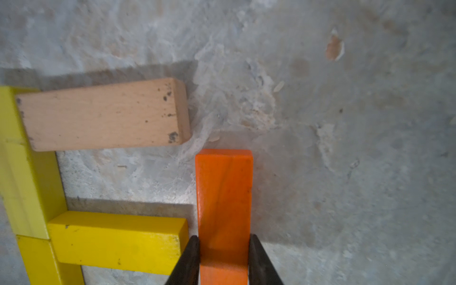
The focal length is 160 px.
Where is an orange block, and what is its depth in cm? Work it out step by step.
Pixel: (224, 167)
Opposite edges: (198, 217), (250, 217)
Size in pixels = 250 - 198 = 52 px
Real size ~ 2.7 cm
Depth = focal length * real size / size in pixels = 160 * 2.7 / 52 = 8.3 cm
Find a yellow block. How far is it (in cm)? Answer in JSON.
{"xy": [141, 244], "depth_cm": 9.8}
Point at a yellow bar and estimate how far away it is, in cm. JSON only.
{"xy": [48, 272], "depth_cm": 11.6}
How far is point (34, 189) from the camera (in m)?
0.099
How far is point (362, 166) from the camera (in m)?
0.087
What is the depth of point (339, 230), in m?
0.095
